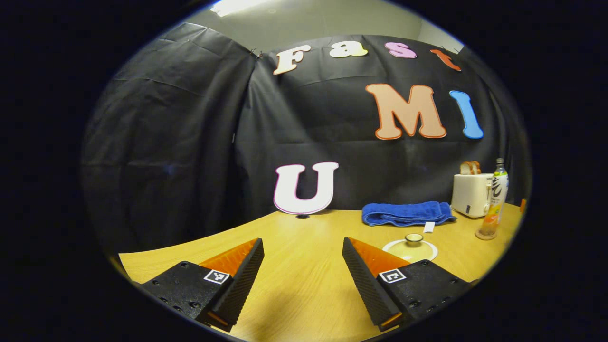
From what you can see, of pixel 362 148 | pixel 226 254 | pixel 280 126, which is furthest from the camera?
pixel 280 126

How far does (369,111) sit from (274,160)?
0.551 meters

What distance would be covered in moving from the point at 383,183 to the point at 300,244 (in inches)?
19.41

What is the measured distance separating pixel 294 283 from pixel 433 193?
0.725m

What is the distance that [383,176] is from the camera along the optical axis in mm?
623

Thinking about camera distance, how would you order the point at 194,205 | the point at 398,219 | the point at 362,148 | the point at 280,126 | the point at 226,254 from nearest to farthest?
the point at 226,254 → the point at 398,219 → the point at 194,205 → the point at 362,148 → the point at 280,126

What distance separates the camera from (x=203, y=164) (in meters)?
0.529

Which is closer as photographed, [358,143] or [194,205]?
[194,205]

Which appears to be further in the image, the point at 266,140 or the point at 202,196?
the point at 266,140

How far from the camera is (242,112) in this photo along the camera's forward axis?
29.81 inches

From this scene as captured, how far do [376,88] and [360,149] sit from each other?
1.273 feet

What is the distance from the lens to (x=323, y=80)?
694 millimetres

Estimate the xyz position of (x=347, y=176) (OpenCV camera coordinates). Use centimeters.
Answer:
(20.2, 2.4, 68.9)

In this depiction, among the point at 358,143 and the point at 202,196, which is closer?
the point at 202,196

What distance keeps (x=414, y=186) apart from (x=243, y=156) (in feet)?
2.773

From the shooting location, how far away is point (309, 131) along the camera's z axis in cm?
76.0

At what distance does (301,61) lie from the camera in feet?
2.488

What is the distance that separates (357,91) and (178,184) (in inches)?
36.32

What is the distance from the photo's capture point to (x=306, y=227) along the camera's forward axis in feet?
1.516

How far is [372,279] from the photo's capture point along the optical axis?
63 mm

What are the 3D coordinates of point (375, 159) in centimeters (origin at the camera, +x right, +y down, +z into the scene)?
(32.2, -6.7, 63.2)

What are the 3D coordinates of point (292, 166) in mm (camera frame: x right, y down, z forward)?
(-58, -32, 762)

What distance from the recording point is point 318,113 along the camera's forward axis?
724 millimetres
